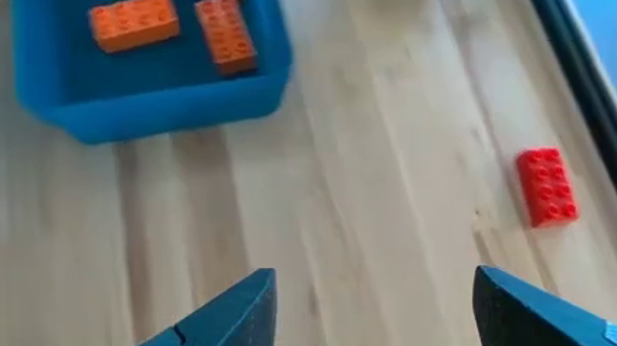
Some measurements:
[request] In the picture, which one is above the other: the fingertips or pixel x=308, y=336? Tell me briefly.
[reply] The fingertips appear above pixel x=308, y=336 in the picture.
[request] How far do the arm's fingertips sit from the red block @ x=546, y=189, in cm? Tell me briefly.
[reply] The gap is 31.4 cm.
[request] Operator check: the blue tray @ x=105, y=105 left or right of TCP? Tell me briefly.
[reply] left
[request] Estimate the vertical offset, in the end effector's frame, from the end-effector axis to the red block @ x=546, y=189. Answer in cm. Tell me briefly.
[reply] Go 6.4 cm down.
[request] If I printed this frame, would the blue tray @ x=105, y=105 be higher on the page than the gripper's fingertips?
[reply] Yes.
